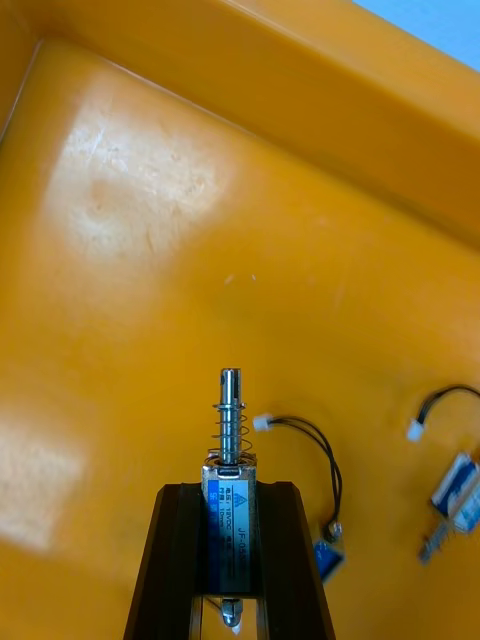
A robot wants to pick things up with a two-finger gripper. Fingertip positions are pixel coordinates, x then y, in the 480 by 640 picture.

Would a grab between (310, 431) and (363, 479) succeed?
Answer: No

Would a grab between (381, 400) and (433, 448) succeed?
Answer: Yes

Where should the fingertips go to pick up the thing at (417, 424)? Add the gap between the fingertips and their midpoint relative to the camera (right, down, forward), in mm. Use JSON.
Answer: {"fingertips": [[393, 397], [438, 433]], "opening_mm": 28, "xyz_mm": [84, 48, 177]}

